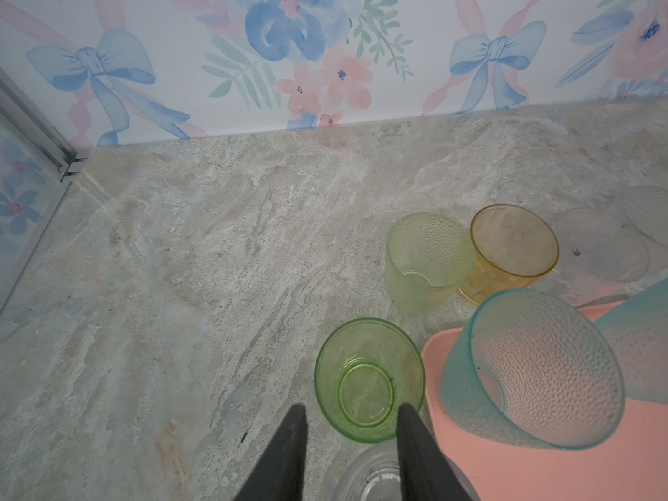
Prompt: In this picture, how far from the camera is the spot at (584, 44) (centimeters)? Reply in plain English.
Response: The spot at (584, 44) appears at a camera distance of 42 cm.

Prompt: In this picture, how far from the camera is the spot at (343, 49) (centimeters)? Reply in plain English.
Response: The spot at (343, 49) appears at a camera distance of 41 cm.

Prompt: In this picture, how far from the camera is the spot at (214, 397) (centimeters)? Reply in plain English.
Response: The spot at (214, 397) appears at a camera distance of 26 cm.

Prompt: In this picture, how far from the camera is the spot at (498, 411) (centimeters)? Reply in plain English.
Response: The spot at (498, 411) appears at a camera distance of 13 cm.

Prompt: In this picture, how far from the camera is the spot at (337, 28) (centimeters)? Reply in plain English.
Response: The spot at (337, 28) appears at a camera distance of 39 cm.

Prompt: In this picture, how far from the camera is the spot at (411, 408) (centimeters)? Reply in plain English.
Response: The spot at (411, 408) appears at a camera distance of 9 cm.

